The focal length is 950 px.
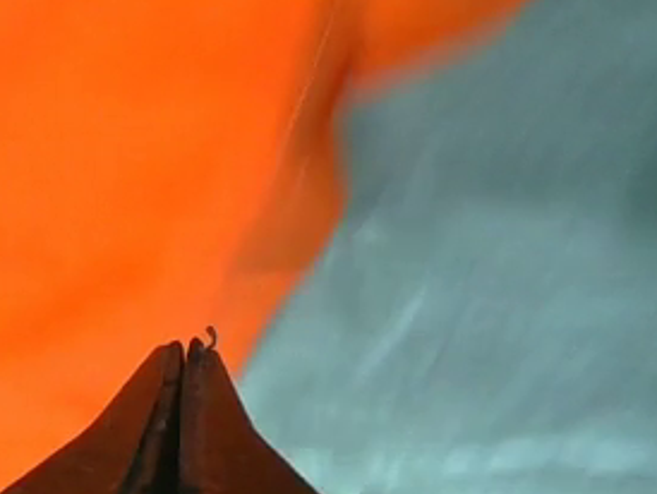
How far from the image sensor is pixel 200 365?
0.441 ft

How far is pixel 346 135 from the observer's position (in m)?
0.167

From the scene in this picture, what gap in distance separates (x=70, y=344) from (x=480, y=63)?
10.1 centimetres

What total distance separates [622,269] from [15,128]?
4.60 inches

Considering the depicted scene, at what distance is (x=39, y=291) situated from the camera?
18.4cm

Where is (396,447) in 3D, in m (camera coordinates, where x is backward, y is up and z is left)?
(-0.220, -0.046, -0.015)

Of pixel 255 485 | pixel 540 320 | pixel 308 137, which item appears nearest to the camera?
pixel 255 485

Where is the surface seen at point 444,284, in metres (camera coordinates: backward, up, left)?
(-0.189, -0.007, -0.022)

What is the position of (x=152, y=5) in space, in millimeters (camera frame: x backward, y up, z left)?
(-149, 38, 28)

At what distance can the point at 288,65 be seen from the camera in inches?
6.18

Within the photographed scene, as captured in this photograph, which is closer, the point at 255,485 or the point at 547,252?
the point at 255,485

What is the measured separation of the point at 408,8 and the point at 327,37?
14mm

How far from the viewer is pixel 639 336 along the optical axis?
7.86 inches

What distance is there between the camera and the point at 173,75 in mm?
156

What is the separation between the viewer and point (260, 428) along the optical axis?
0.706 feet

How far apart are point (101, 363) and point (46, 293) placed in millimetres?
23

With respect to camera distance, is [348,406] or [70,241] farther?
[348,406]

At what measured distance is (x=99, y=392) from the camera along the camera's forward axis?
8.11 inches

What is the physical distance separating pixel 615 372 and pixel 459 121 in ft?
0.240

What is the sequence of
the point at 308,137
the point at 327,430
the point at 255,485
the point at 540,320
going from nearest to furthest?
the point at 255,485
the point at 308,137
the point at 540,320
the point at 327,430

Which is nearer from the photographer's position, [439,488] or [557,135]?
[557,135]

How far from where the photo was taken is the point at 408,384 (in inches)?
8.16

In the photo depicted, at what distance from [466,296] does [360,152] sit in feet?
0.134
